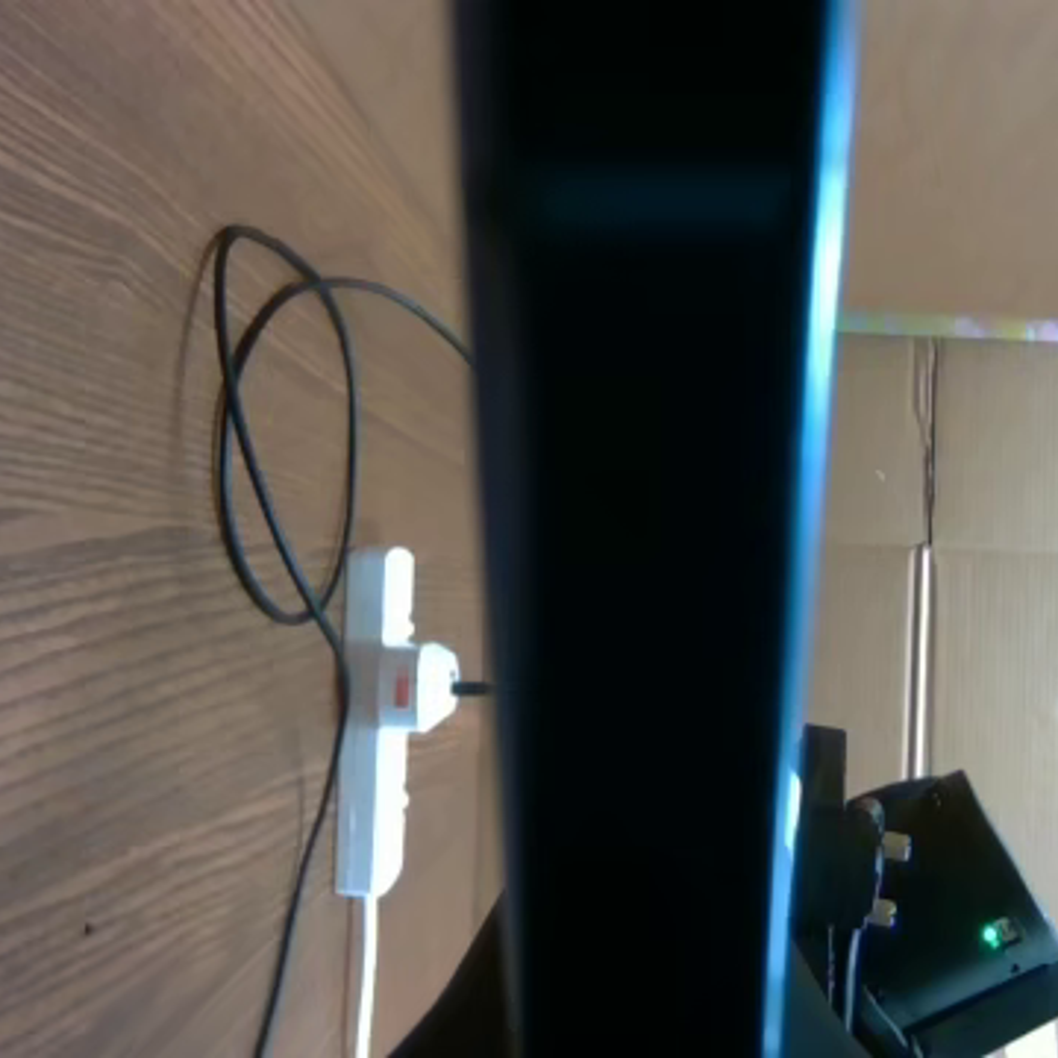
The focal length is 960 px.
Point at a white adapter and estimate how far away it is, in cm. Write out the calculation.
Position in the image: (404, 674)
Opposite edges: (386, 890), (406, 550)
Size in pixels = √((406 - 386)² + (890 - 550)²) = 341 px
True size ≈ 20.5 cm
Depth = focal length · true size / size in pixels = 960 · 20.5 / 341 = 57.7 cm
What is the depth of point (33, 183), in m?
0.284
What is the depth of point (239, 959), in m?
0.438
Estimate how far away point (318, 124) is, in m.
0.493
